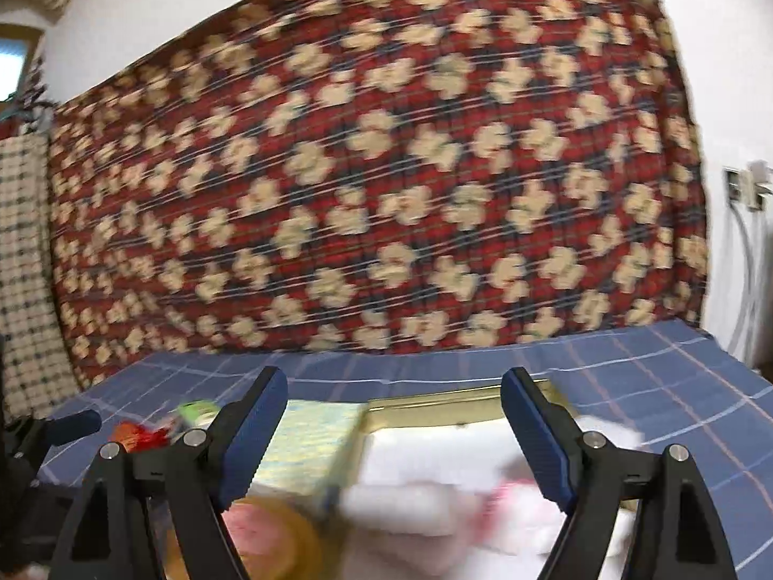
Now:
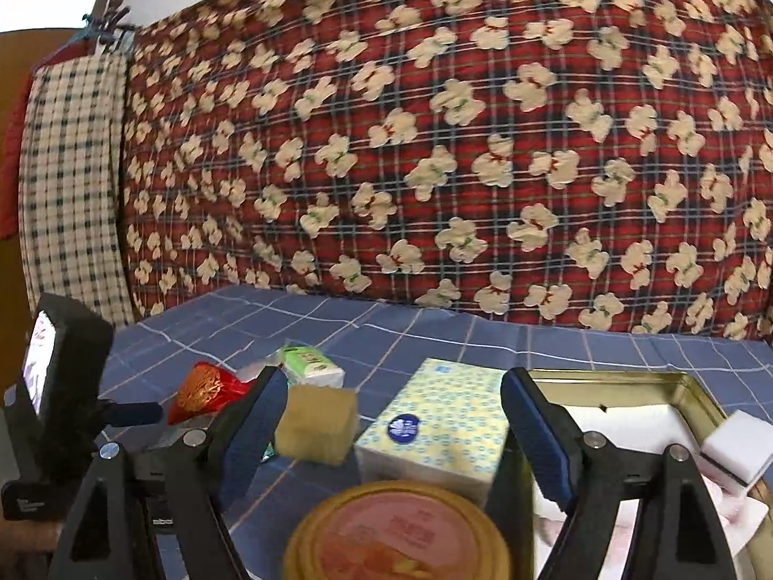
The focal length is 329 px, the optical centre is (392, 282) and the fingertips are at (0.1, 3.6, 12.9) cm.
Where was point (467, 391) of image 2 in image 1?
[306, 424]
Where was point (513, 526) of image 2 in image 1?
[325, 528]
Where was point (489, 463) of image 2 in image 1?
[311, 480]
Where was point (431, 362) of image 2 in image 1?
[289, 403]
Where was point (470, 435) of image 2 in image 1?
[300, 459]
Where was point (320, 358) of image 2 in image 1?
[213, 408]
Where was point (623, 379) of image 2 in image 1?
[473, 396]
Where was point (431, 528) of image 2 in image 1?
[254, 528]
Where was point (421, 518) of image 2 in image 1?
[247, 521]
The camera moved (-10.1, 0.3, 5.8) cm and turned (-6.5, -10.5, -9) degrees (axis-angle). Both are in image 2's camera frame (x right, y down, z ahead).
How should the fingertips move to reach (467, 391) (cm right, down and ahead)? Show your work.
Match in image 1: (306, 424)
Lens distortion: too large to triangulate
Depth ≈ 24.4 cm
Right of the camera ≈ 5.8 cm
Down from the camera ≈ 8.6 cm
Offset = (right, down, depth) - fingertips = (5.8, 8.6, 24.4) - (0.1, 3.6, 12.9) = (5.7, 5.0, 11.5) cm
Between the fingers? no
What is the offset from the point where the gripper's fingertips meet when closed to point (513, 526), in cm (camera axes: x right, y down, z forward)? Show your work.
Match in image 1: (325, 528)
Lens distortion: too large to triangulate
Depth ≈ 15.3 cm
Right of the camera ≈ 7.6 cm
Down from the camera ≈ 15.3 cm
Offset = (right, down, depth) - fingertips = (7.6, 15.3, 15.3) - (0.1, 3.6, 12.9) = (7.5, 11.7, 2.4) cm
Between the fingers? no
